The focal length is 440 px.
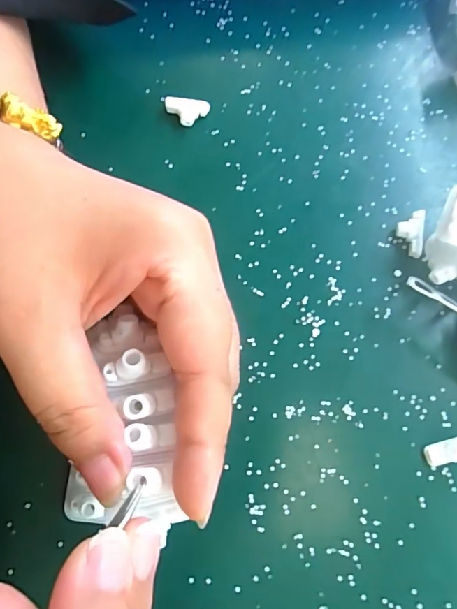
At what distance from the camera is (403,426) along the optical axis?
19.3 centimetres

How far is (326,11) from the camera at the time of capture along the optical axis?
0.833 ft

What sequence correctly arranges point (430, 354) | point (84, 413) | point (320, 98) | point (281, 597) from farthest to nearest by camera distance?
point (320, 98), point (430, 354), point (281, 597), point (84, 413)

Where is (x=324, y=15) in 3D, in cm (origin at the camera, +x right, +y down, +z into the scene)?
(5.5, -16.6, 25.3)

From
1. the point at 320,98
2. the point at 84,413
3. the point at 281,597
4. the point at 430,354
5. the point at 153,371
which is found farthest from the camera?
the point at 320,98

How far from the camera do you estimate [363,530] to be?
18.2 centimetres

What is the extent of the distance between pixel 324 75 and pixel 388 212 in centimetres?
8.8

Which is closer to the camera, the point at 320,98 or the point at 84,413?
the point at 84,413

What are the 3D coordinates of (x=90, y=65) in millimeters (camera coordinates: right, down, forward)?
(-78, -134, 247)

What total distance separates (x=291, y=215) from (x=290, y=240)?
13 mm

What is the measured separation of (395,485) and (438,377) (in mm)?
51

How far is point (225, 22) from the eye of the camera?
10.01 inches

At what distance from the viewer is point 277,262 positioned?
0.21 m

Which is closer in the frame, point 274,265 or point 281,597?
point 281,597

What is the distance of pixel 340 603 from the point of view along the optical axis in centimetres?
17.6

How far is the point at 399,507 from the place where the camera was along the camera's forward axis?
0.18 m

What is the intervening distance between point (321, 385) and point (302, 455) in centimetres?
3.1

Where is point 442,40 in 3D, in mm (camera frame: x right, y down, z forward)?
(122, -151, 251)

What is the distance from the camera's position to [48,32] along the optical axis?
244 millimetres

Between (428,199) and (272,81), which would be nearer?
(428,199)

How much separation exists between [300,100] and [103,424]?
0.648 feet

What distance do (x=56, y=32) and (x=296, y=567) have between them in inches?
11.60

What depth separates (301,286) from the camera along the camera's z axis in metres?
0.21
